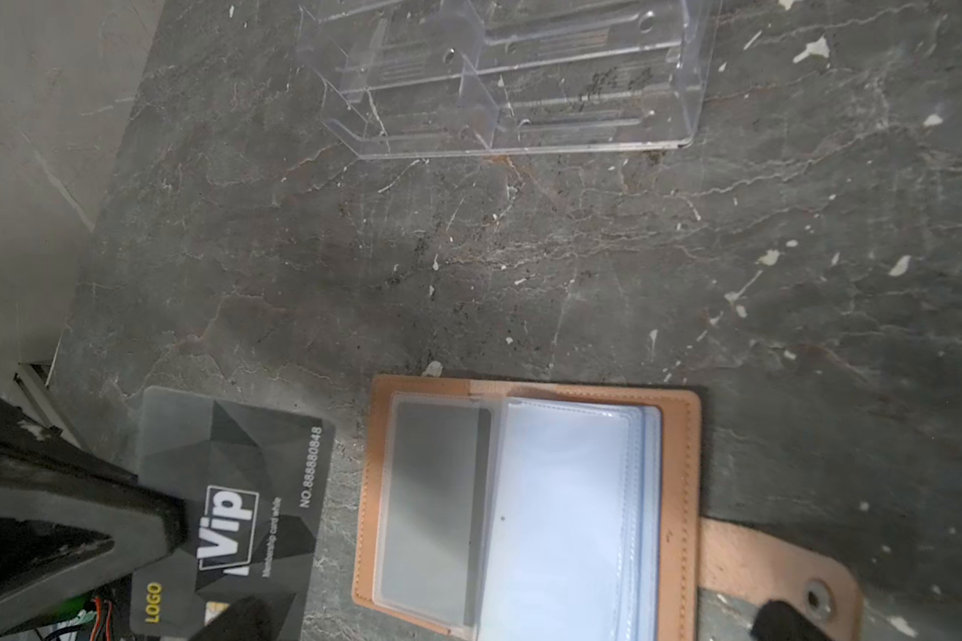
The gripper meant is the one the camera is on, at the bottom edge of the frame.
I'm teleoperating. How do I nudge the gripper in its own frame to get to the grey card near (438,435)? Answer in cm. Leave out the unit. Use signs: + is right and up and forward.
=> -3.3, -5.3, 12.4
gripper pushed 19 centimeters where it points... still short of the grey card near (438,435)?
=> no
